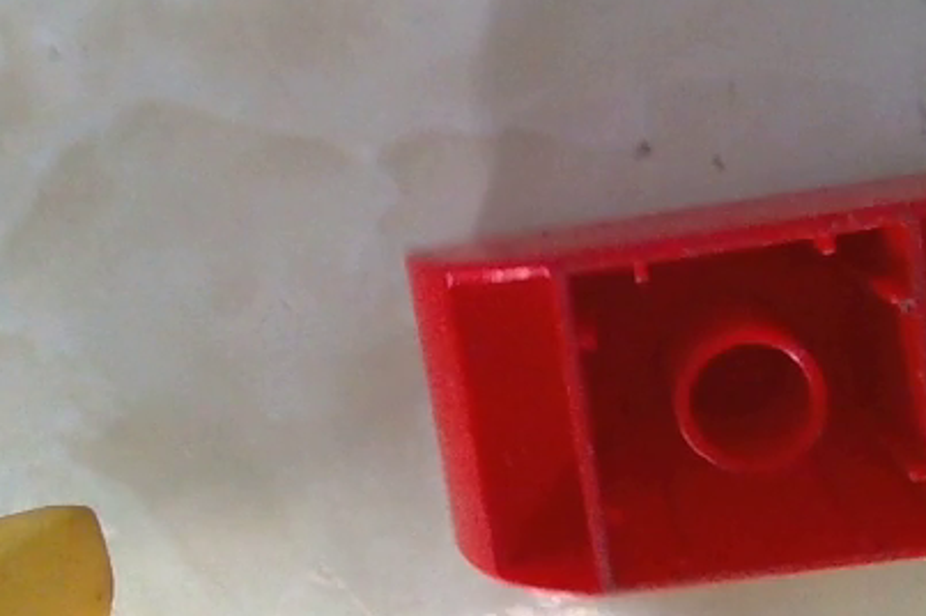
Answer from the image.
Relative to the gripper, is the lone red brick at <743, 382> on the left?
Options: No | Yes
No
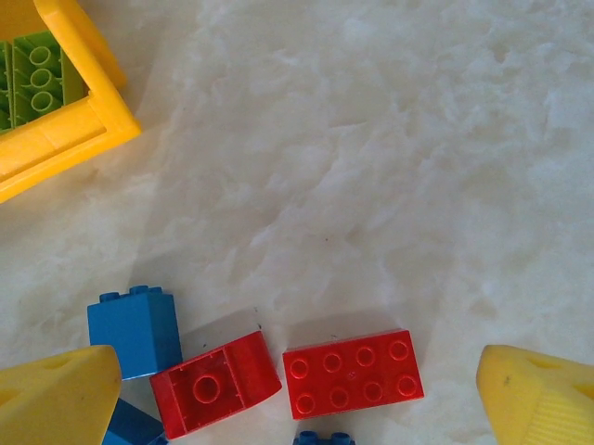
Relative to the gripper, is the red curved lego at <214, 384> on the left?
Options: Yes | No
Yes
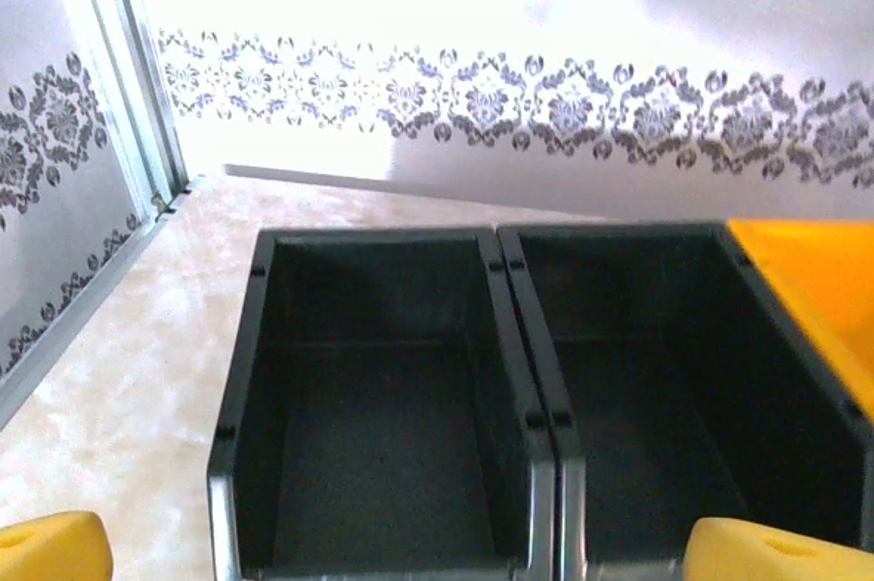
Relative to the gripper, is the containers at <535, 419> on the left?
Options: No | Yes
No
